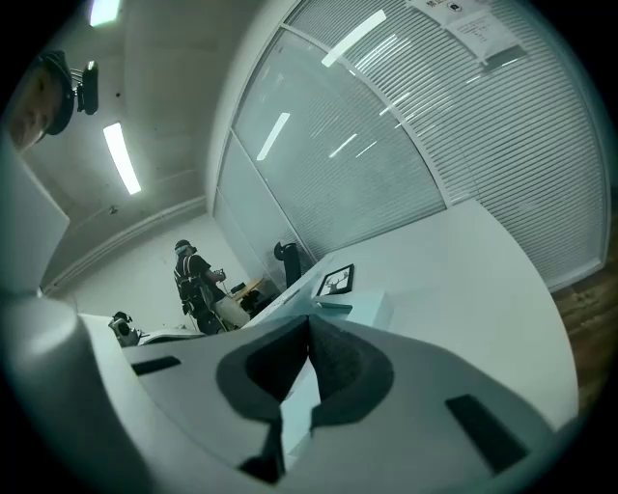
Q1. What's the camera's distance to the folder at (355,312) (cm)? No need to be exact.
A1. About 26 centimetres

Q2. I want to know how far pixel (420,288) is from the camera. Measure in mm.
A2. About 287 millimetres

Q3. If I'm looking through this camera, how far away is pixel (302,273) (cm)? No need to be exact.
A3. About 154 centimetres

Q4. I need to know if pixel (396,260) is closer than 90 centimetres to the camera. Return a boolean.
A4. True

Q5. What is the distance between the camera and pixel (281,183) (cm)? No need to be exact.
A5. About 115 centimetres

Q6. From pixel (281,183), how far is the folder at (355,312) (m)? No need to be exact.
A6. About 1.14 metres

